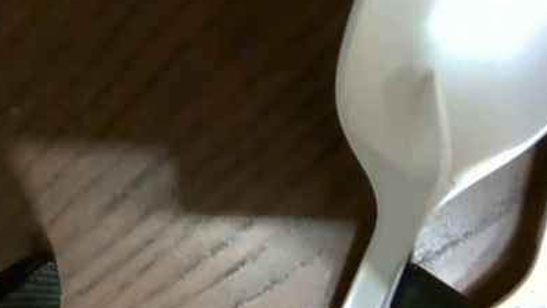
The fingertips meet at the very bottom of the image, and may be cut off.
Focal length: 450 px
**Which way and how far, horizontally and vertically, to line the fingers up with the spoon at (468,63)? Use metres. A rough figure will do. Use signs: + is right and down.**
[0.04, -0.05]

